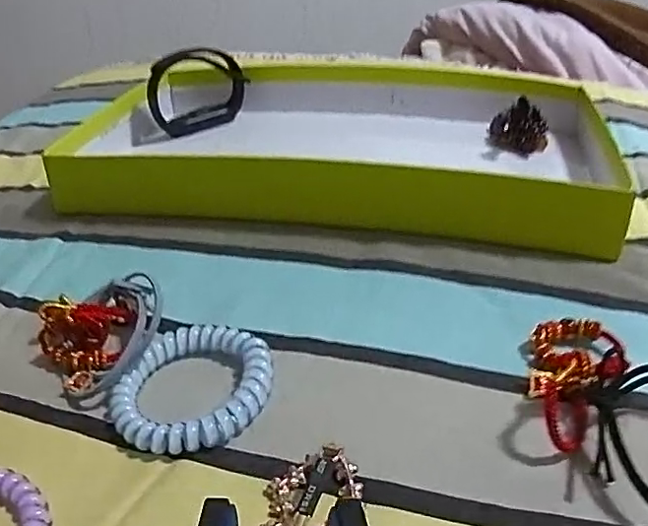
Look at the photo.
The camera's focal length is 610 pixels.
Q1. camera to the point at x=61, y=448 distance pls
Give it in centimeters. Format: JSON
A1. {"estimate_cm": 17.1}

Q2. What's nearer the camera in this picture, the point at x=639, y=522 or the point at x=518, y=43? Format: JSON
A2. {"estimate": "point at x=639, y=522"}

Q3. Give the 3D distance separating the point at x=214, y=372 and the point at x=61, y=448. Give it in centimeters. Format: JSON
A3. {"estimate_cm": 5.6}

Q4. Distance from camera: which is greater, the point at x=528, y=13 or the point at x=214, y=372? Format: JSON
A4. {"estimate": "point at x=528, y=13"}

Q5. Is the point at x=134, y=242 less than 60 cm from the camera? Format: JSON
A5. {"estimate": true}

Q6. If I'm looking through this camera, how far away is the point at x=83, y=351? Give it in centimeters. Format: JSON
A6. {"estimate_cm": 20.1}

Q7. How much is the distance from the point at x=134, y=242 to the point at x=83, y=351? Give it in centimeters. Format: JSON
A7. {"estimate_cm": 7.9}

